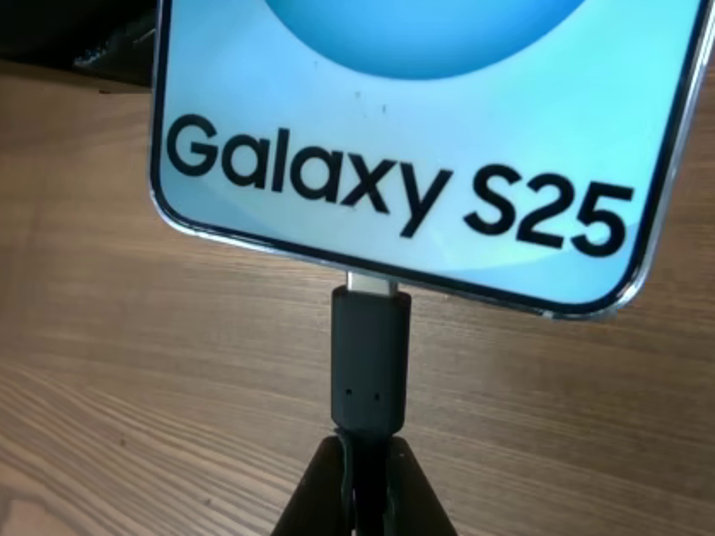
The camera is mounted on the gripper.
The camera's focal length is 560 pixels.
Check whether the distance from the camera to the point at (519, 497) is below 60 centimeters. Yes
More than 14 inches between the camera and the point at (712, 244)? No
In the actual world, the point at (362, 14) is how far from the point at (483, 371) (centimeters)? 27.5 centimeters
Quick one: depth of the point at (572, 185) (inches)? 2.6 inches
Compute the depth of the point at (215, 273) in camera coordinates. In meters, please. 0.442 meters
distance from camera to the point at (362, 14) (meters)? 0.072 meters
